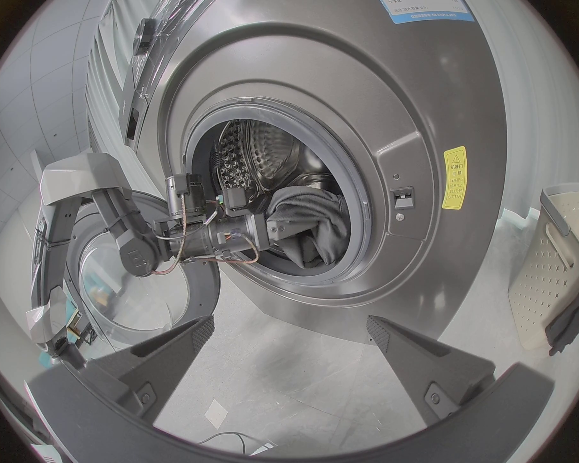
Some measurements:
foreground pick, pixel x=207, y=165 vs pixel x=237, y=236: pixel x=237, y=236
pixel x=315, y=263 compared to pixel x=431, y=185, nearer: pixel x=431, y=185
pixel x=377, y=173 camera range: 5.3 inches
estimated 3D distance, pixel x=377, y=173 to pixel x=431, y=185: 1.9 inches
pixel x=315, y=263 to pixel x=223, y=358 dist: 23.6 inches
